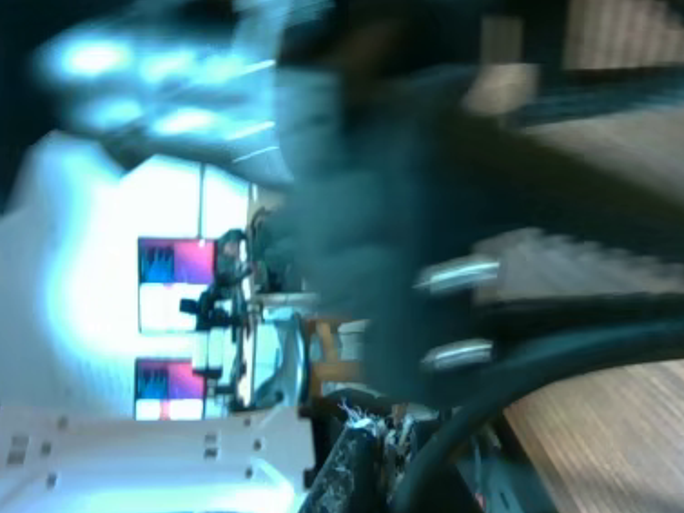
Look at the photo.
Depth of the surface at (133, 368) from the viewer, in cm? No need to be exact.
Looks like 316 centimetres.

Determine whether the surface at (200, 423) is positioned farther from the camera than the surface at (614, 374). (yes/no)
yes

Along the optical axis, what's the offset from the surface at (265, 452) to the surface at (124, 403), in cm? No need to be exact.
by 281 centimetres

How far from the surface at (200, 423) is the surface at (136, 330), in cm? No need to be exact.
Close to 296 centimetres.

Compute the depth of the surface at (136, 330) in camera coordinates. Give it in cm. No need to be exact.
Depth: 319 centimetres.

